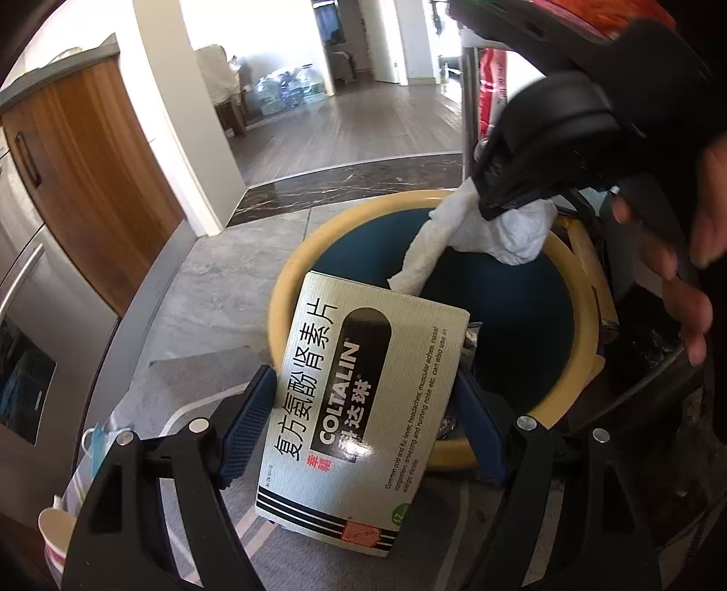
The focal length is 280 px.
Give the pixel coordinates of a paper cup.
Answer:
(57,532)

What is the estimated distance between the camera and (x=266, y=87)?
2.271 metres

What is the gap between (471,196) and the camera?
18.4cm

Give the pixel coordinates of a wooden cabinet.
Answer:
(91, 172)

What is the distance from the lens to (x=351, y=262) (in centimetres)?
28.6

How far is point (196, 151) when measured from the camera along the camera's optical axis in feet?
2.225

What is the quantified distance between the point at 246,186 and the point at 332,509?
3.834ft

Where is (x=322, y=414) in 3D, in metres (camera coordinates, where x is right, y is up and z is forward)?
(-0.014, -0.044, 0.100)

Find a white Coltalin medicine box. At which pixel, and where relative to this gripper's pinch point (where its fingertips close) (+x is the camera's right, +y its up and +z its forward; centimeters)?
[363,400], offset (0.2, -0.3, -3.1)

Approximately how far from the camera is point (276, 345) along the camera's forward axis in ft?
0.605

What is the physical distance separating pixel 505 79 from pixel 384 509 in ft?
3.791

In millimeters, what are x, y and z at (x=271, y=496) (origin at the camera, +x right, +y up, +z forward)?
(-37, -84, 92)

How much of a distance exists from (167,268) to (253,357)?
618 millimetres

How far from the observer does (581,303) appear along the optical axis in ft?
0.522

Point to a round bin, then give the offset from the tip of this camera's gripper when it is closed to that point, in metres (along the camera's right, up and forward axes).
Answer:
[291, 291], offset (-0.055, 0.040, 0.090)

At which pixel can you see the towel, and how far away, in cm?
[500, 227], 17.6 cm

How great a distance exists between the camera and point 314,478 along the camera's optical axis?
0.093 m

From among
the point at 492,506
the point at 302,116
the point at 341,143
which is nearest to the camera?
the point at 492,506

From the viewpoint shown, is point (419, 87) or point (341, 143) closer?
point (341, 143)

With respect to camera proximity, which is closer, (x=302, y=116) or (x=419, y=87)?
(x=302, y=116)

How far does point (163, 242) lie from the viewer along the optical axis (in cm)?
68.0
